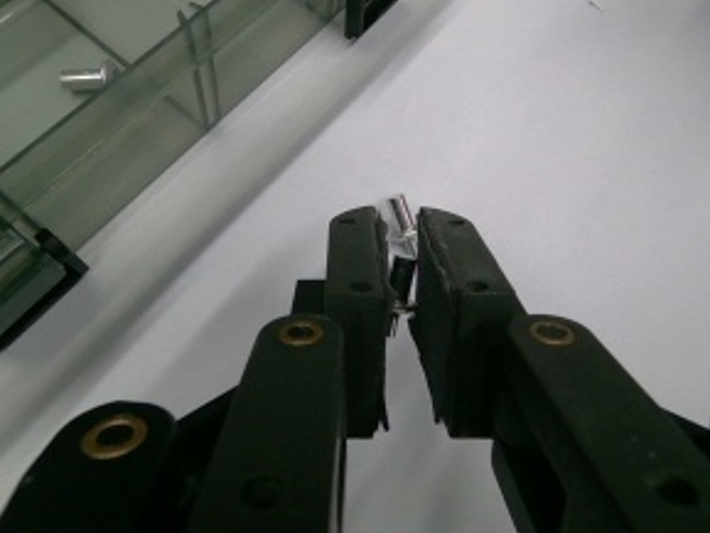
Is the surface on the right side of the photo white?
Yes, it's white.
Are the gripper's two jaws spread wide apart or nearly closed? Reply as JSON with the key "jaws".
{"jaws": "nearly closed"}
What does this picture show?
A black two-finger gripper is over a white surface with a small shiny metal piece at its fingertips, beside a clear plastic container at the upper left.
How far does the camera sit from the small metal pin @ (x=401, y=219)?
13.6 cm
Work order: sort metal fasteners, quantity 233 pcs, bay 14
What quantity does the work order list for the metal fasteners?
The work order lists 233 pcs.
